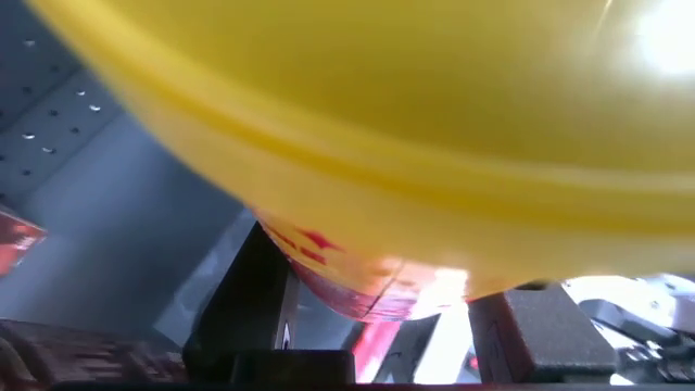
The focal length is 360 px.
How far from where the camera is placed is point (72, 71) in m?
0.28

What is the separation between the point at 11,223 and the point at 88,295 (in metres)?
0.07

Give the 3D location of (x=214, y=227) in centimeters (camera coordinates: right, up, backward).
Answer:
(-10.5, -2.3, -28.0)

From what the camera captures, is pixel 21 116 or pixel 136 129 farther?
pixel 136 129

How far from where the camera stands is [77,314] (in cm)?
25.0

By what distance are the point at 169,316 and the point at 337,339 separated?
120 mm

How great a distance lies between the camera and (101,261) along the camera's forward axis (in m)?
0.27

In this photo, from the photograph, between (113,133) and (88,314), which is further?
(113,133)

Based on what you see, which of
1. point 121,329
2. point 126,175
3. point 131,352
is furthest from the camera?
point 126,175

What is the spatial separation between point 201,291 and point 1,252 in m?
0.14

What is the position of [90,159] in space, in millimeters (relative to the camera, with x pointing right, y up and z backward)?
(-223, 35, -306)

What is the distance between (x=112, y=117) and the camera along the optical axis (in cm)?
32.6

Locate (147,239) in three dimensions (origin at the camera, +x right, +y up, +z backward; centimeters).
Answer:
(-15.6, -3.2, -27.5)

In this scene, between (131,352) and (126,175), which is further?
(126,175)

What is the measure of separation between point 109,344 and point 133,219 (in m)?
0.14

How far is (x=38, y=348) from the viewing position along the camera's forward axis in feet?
0.40

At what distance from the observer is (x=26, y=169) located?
0.917 feet

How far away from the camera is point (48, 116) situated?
28.1 centimetres

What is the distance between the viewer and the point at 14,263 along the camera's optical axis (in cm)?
25.8

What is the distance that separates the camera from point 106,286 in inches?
10.22

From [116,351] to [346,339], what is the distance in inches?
5.50

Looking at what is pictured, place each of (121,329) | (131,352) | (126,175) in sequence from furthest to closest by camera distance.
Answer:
1. (126,175)
2. (121,329)
3. (131,352)
